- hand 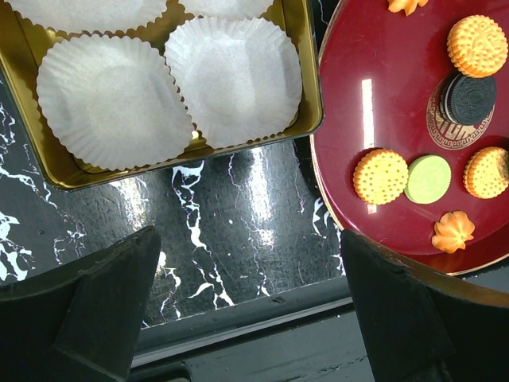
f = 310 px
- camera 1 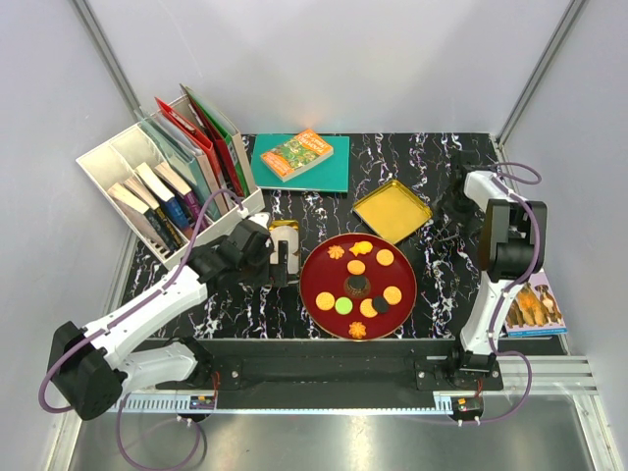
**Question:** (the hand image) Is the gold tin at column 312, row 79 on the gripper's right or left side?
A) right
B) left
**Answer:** A

